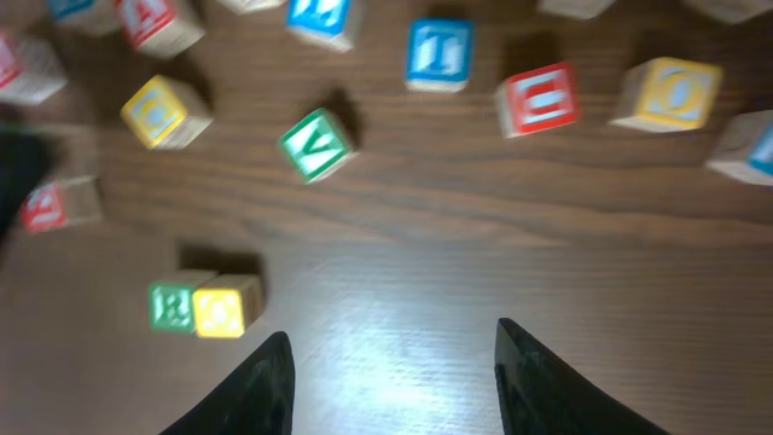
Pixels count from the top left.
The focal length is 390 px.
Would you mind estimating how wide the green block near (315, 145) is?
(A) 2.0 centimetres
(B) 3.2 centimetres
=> B
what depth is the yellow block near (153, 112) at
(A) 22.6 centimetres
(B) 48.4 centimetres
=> A
